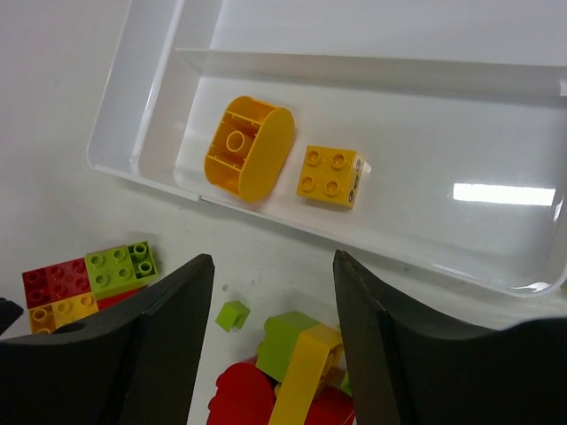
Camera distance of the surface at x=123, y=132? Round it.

31 cm.

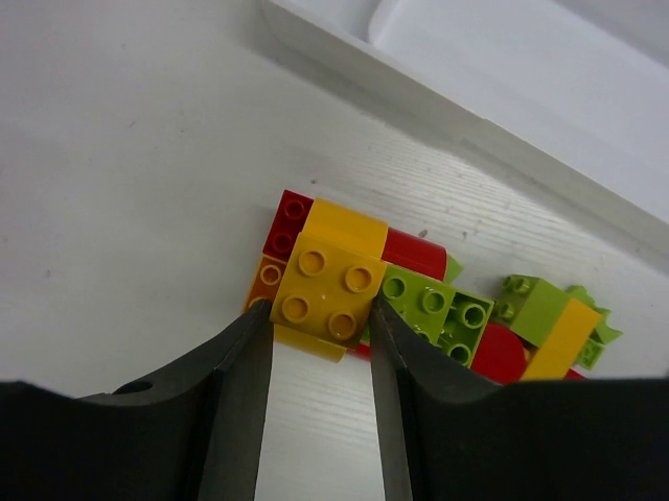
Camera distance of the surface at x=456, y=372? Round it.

8 cm.

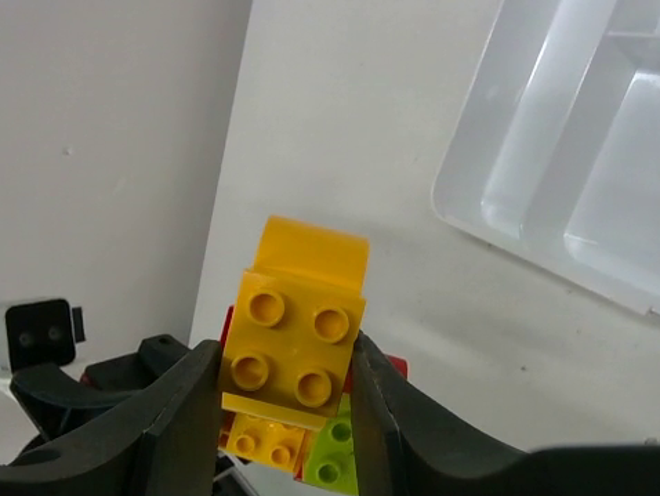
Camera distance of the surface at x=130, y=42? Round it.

64 cm.

